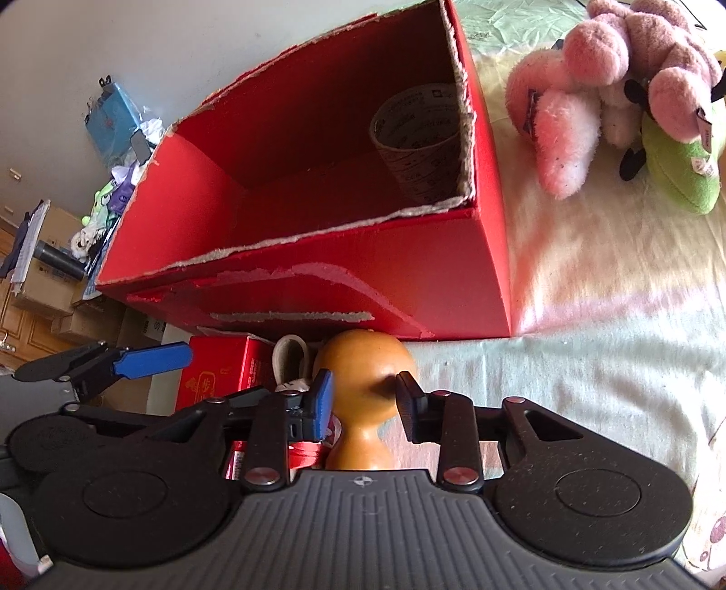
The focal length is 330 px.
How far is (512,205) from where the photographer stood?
21.9 centimetres

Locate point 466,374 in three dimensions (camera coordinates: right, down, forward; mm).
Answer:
(60, 47, 190)

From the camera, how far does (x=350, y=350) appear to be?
0.164m

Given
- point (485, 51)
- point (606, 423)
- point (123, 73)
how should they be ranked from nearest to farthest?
point (606, 423) < point (485, 51) < point (123, 73)

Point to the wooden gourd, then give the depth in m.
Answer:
[363,386], 0.147 m

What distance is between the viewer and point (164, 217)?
282 mm

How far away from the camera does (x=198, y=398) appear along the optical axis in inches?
8.92

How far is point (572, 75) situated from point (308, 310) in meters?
0.198

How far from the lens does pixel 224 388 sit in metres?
0.216

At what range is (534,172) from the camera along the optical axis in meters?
0.220

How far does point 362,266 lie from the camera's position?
122 millimetres

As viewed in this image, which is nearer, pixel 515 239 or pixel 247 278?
pixel 247 278

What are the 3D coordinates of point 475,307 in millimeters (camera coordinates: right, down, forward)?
(50, 6, 147)

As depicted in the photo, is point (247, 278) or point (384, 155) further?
point (384, 155)

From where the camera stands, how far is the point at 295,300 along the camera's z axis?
16.3 centimetres

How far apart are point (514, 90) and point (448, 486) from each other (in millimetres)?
244

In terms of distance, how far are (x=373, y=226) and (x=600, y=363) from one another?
0.154 m
